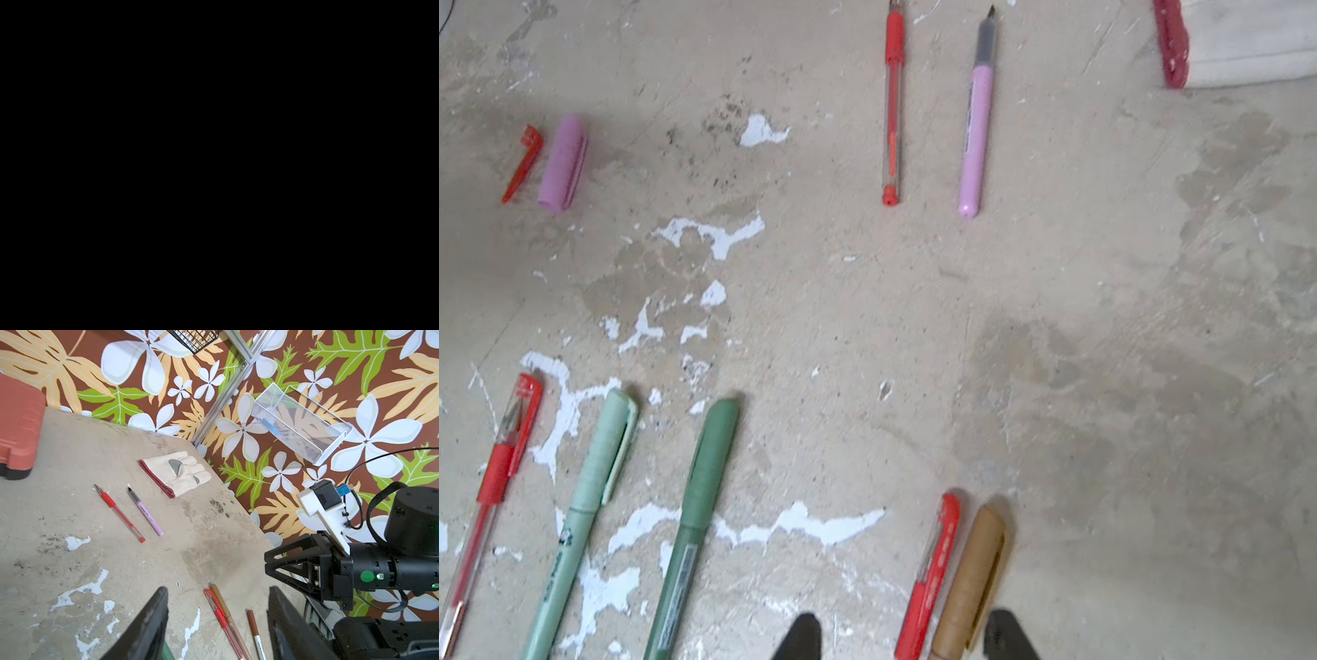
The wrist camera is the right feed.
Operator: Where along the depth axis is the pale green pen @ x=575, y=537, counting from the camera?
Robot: The pale green pen @ x=575, y=537 sits about 250 mm away.
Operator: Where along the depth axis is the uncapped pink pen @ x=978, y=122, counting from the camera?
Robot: The uncapped pink pen @ x=978, y=122 sits about 266 mm away.
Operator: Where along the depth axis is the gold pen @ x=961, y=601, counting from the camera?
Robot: The gold pen @ x=961, y=601 sits about 200 mm away.
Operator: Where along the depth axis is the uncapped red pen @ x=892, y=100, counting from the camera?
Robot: The uncapped red pen @ x=892, y=100 sits about 288 mm away.
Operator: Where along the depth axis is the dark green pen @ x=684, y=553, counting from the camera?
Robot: The dark green pen @ x=684, y=553 sits about 233 mm away.
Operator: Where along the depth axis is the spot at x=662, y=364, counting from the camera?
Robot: The spot at x=662, y=364 sits about 279 mm away.
